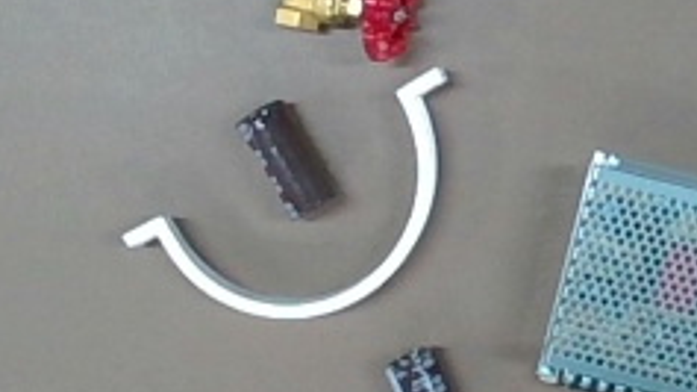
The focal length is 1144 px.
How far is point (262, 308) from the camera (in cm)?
62.9
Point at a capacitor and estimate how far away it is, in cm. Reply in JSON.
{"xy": [283, 157], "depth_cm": 61.3}
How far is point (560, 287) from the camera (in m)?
0.64
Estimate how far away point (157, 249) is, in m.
0.65
